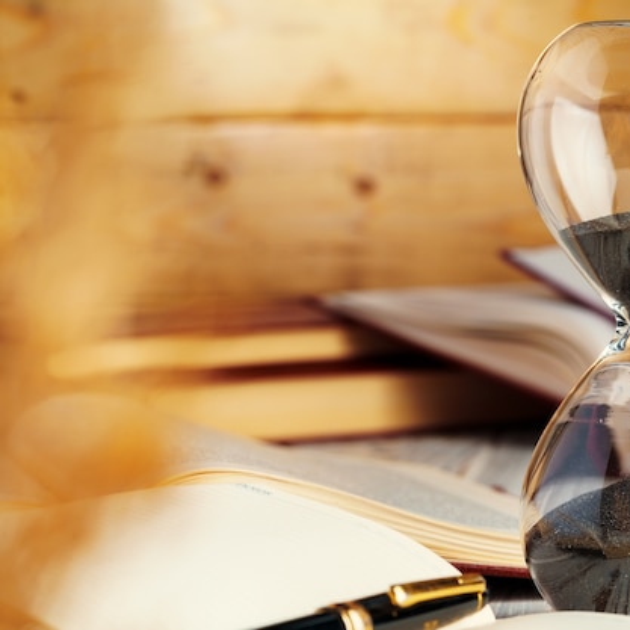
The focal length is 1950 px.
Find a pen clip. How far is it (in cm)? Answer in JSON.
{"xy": [437, 589], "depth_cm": 53.9}
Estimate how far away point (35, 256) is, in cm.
36.7
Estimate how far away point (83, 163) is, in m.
0.37
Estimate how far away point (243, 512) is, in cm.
57.7
